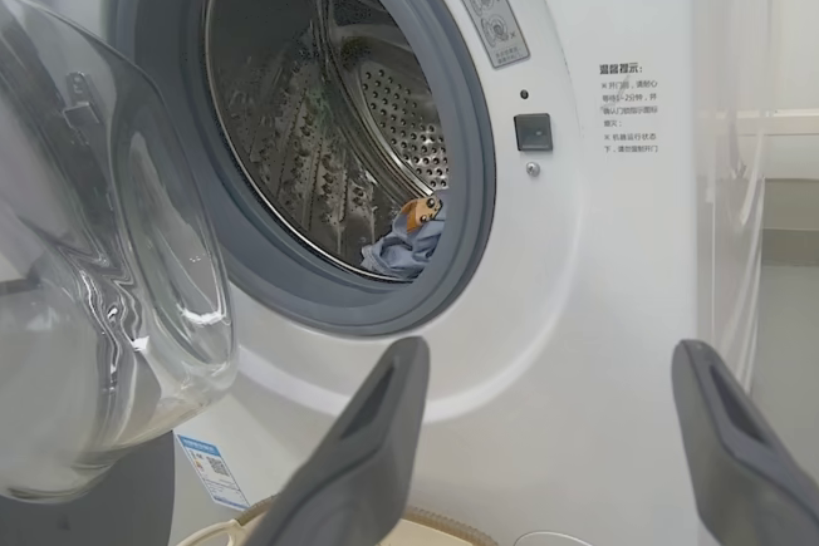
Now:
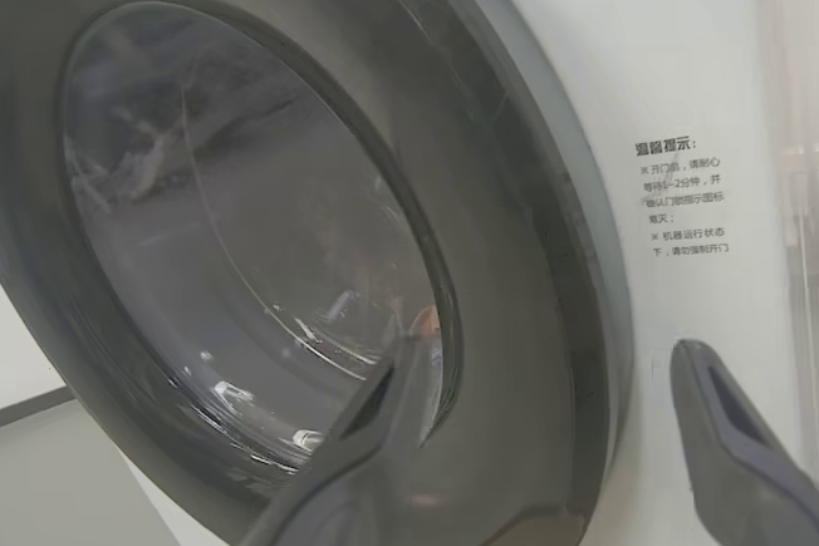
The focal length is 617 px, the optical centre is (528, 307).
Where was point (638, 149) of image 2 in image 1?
[601, 69]
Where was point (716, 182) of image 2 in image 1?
[653, 99]
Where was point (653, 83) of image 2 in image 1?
[616, 18]
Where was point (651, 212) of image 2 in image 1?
[606, 118]
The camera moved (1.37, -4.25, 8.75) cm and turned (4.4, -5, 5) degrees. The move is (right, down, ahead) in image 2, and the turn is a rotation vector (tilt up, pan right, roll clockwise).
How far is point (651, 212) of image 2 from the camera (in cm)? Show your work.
Same point in image 1: (606, 118)
Lens distortion: small
Corrected for the turn = (606, 118) rotated by (-4.4, 5, -5) degrees = (644, 158)
Parallax in y = 158 - 212 = -54 px
Pixels from centre = 158 - 307 = -149 px
Depth = (focal length × move down - pixels from centre × move ahead) / parallax = (617 × (-4.25) - (-149) × 8.75) / (-54) = (-2622.25 - (-1303.75)) / (-54) = -1318.5 / (-54) = 24.4 cm
